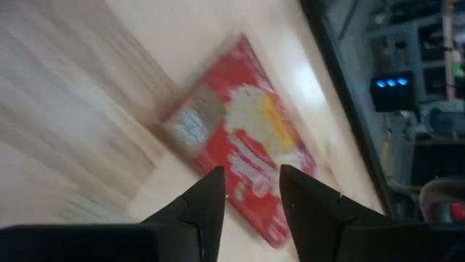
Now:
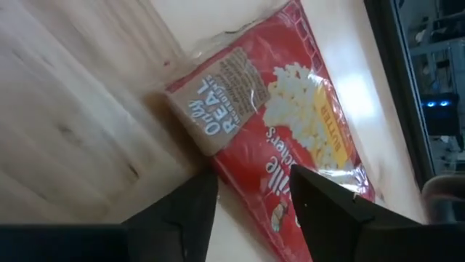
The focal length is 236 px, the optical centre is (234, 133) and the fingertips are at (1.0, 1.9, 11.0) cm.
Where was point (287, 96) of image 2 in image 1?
[240, 109]
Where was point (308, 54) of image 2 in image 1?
[254, 74]
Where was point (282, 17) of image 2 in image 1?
[232, 54]
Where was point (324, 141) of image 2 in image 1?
[272, 134]
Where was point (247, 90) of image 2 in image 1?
[211, 111]
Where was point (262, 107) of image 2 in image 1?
[222, 120]
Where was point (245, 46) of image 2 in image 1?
[209, 82]
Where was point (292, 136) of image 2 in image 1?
[247, 135]
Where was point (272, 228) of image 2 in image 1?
[237, 198]
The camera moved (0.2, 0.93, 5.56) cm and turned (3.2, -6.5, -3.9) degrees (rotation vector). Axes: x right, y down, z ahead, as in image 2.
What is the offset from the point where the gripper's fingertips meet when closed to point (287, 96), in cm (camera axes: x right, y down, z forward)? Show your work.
Same point in image 1: (240, 109)
Lens distortion: small
Without the rotation = (240, 109) rotated by (-3.2, 6.5, 3.9) degrees = (268, 123)
Parallax in y = 123 - 96 = 27 px
Pixels from centre = 123 - 133 = -10 px
Depth = (focal length * move down - pixels from centre * move ahead) / parallax = (236 * 0.93 - (-10) * 5.56) / 27 = (219.48 - (-55.6)) / 27 = 275.08 / 27 = 10.2 cm
Right of the camera = (x - centre x) * depth / focal length = (287 - 234) * 10.2 / 236 = 2.3 cm
Down from the camera = (y - centre y) * depth / focal length = (96 - 133) * 10.2 / 236 = -1.6 cm
Offset = (right, down, depth) - fingertips = (2.3, -1.6, 10.2) - (1.0, 1.9, 11.0) = (1.3, -3.5, -0.8) cm
Between the fingers? no
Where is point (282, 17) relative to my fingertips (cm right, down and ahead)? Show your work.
Same point in image 1: (232, 54)
Lens distortion: small
Without the rotation = (232, 54) rotated by (-3.2, 6.5, 3.9) degrees = (264, 69)
Parallax in y = 69 - 17 = 52 px
Pixels from centre = 69 - 133 = -64 px
Depth = (focal length * move down - pixels from centre * move ahead) / parallax = (236 * 0.93 - (-64) * 5.56) / 52 = (219.48 - (-355.84)) / 52 = 575.32 / 52 = 11.1 cm
Right of the camera = (x - centre x) * depth / focal length = (282 - 234) * 11.1 / 236 = 2.3 cm
Down from the camera = (y - centre y) * depth / focal length = (17 - 133) * 11.1 / 236 = -5.5 cm
Offset = (right, down, depth) - fingertips = (2.3, -5.5, 11.1) - (1.0, 1.9, 11.0) = (1.3, -7.4, 0.1) cm
Between the fingers? no
